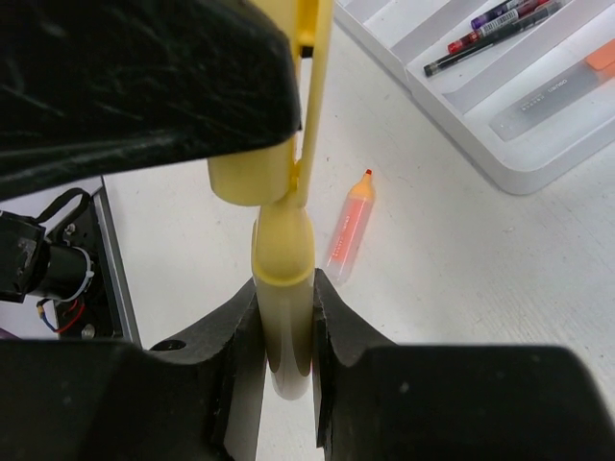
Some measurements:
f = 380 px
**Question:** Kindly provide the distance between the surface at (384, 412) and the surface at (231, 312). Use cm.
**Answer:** 7.2 cm

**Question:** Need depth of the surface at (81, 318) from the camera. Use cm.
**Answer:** 42.6 cm

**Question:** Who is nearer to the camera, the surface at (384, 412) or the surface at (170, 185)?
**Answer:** the surface at (384, 412)

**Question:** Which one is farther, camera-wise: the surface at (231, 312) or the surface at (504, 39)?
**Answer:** the surface at (504, 39)

